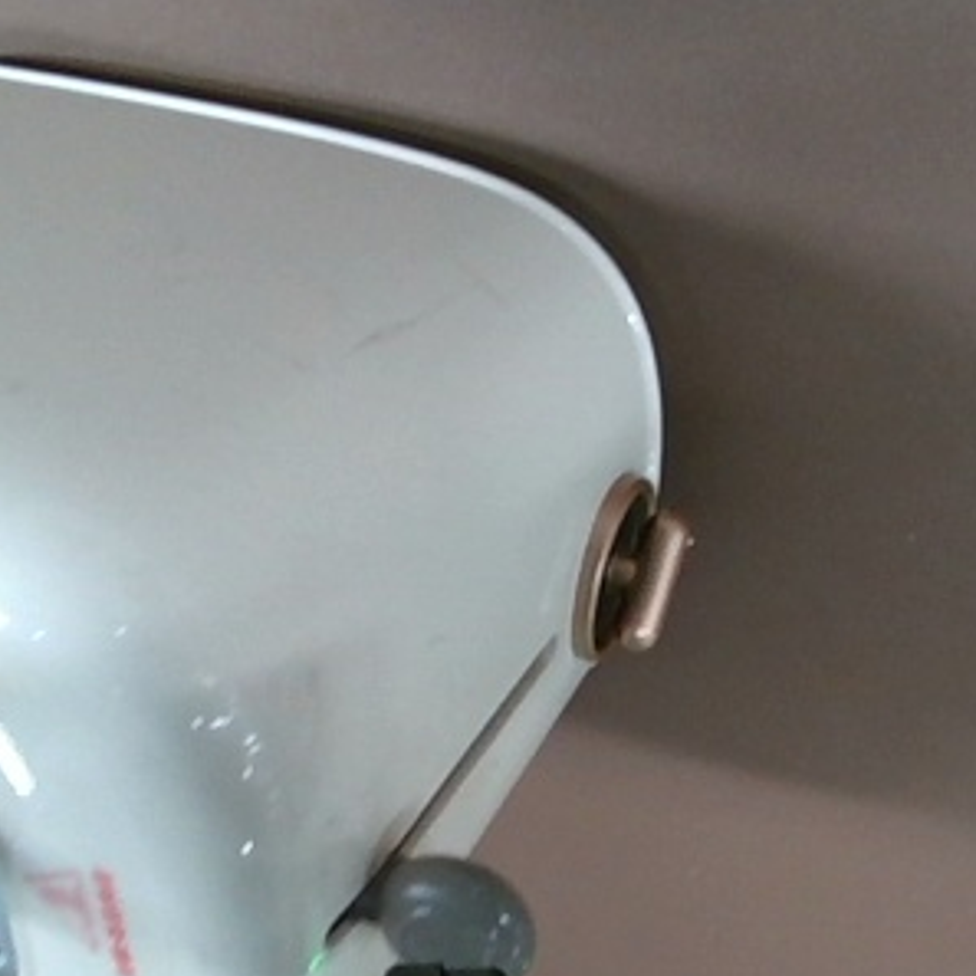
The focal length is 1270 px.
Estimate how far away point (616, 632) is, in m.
0.262
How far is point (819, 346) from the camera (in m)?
0.264
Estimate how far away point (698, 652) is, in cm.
32.0
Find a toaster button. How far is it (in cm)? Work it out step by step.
Position in the image: (455, 921)
Endpoints: (383, 904), (533, 926)
Apparent size = sqrt((533 - 383)^2 + (926 - 904)^2) = 152 px
Actual size: about 2.2 cm
Distance = focal length * actual size / apparent size = 1270 * 2.2 / 152 = 18.4 cm
